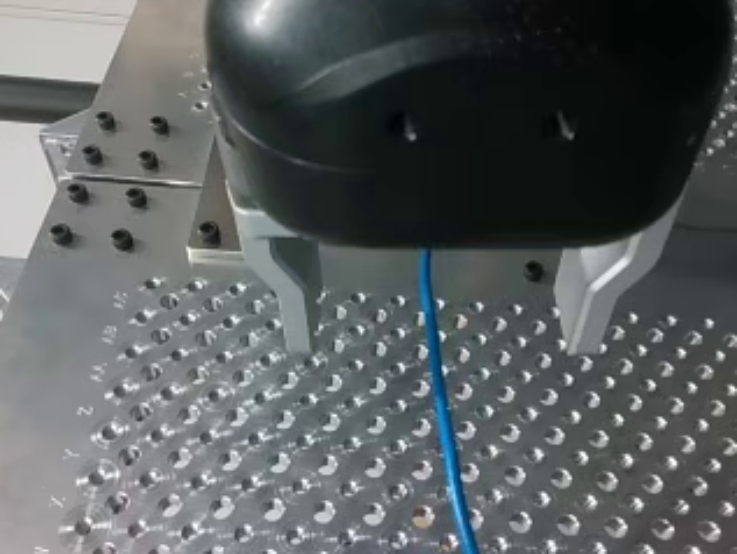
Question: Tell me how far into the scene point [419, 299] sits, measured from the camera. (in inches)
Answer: 13.9 inches

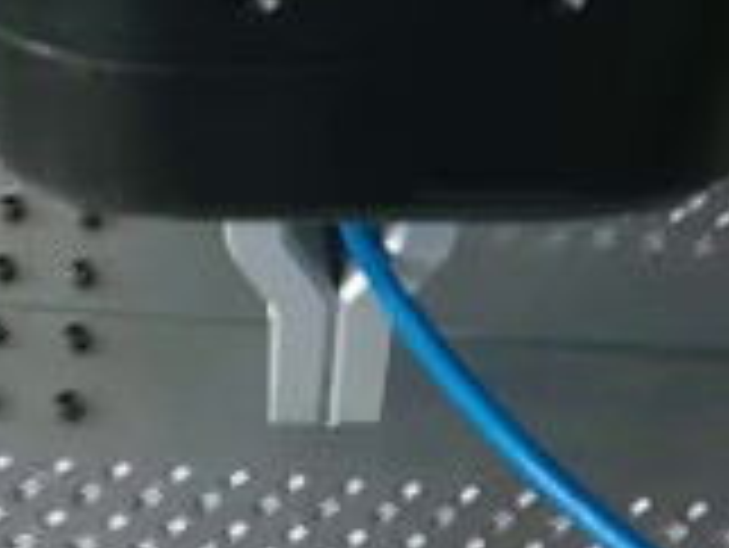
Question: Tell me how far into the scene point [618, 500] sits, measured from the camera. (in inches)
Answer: 19.1 inches

